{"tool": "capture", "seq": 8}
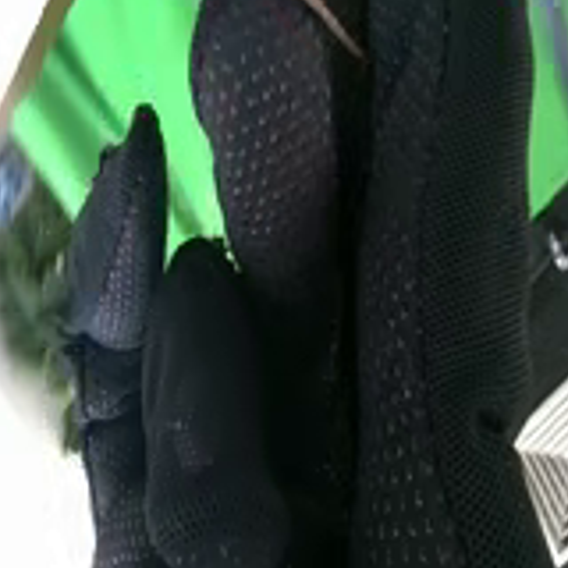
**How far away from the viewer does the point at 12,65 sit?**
around 1.2 feet

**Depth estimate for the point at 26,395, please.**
around 6.1 feet

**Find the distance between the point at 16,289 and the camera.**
around 5.9 feet

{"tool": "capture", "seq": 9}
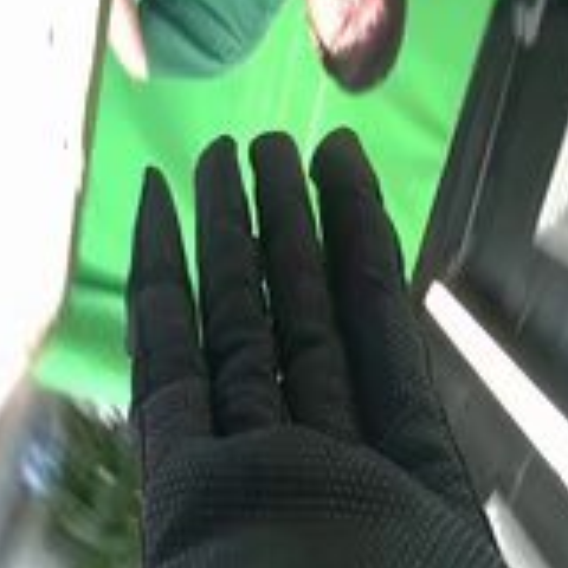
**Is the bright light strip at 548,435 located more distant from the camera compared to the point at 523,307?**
nope

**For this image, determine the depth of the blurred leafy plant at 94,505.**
around 6.1 feet

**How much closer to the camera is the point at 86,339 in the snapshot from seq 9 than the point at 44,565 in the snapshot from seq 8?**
2.3 feet

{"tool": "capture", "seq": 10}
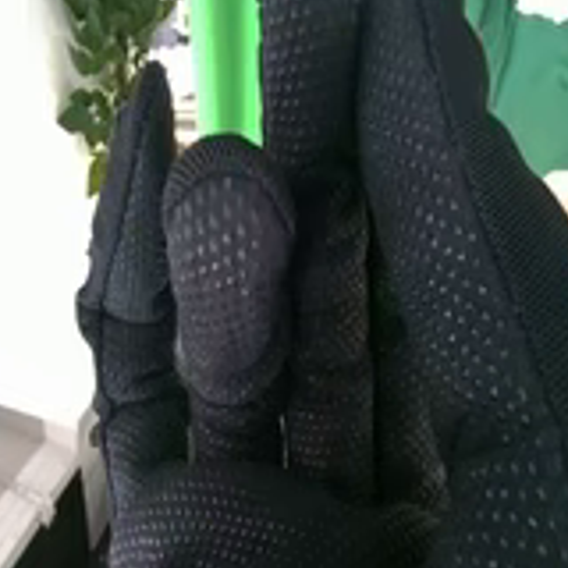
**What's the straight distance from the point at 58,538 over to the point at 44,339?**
around 2.3 feet

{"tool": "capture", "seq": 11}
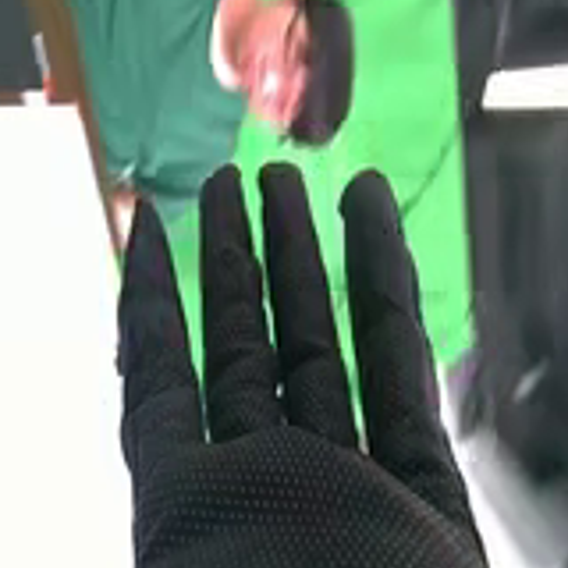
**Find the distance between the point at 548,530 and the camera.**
around 8.1 feet

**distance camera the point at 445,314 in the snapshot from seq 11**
around 4.9 feet

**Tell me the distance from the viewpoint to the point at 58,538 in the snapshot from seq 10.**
around 7.6 feet

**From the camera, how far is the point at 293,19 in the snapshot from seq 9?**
around 4.2 feet

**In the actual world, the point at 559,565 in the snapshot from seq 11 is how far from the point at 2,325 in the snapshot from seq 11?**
around 9.5 feet

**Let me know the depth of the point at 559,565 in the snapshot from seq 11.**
around 7.7 feet

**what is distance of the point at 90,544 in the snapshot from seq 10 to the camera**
around 8.3 feet

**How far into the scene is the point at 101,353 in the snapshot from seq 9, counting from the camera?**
around 4.1 feet

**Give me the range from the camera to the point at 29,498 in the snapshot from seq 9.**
around 5.9 feet

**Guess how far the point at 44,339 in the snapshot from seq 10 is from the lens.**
around 7.1 feet

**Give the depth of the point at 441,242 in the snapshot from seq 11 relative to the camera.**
around 4.8 feet

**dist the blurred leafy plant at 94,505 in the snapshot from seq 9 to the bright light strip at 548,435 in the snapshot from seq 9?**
around 6.8 feet

